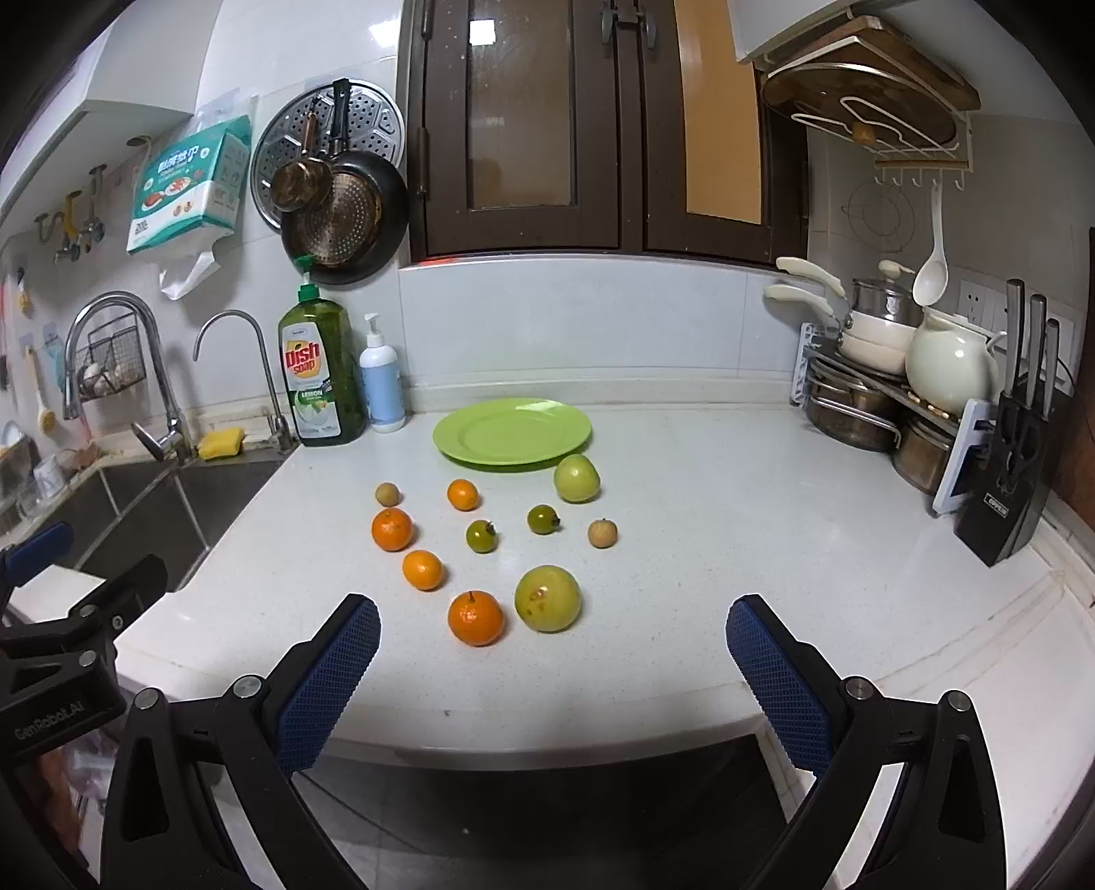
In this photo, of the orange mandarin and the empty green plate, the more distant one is the empty green plate.
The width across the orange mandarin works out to 4.3 centimetres.
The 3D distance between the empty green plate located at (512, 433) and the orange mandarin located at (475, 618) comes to 36.1 centimetres.
